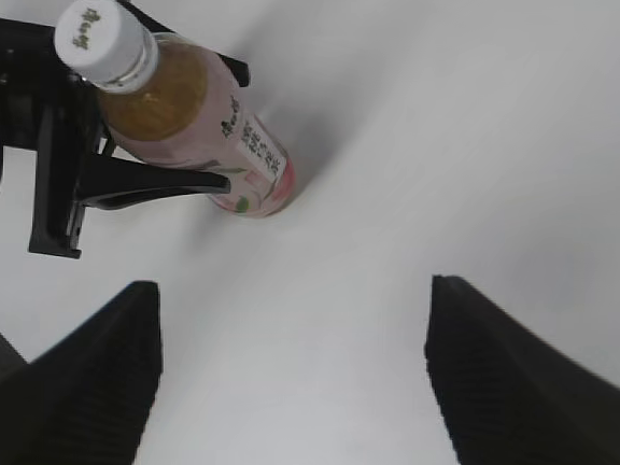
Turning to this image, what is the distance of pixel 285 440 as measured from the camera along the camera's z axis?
355 mm

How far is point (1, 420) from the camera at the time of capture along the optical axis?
7.0 cm

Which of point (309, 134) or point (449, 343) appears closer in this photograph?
point (449, 343)

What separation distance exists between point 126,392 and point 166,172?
0.16m

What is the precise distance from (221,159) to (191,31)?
241 millimetres

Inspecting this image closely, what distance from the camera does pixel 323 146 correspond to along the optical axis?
393 mm

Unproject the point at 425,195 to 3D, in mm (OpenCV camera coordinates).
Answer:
(80, -26, 368)

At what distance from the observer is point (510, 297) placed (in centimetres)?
34.1

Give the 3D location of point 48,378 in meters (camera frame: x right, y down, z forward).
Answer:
(-0.039, 0.022, 0.080)

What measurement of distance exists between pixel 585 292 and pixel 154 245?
300 millimetres

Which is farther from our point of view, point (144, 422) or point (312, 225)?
point (312, 225)

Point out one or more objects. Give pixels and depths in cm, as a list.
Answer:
- bottle [196, 129]: 21.9 cm

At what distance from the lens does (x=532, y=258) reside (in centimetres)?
34.3

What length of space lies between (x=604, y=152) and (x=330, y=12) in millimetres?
225

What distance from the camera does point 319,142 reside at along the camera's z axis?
0.40 meters

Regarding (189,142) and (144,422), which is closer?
(144,422)

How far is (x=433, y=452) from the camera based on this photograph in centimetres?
33.3

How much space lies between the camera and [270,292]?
14.90 inches
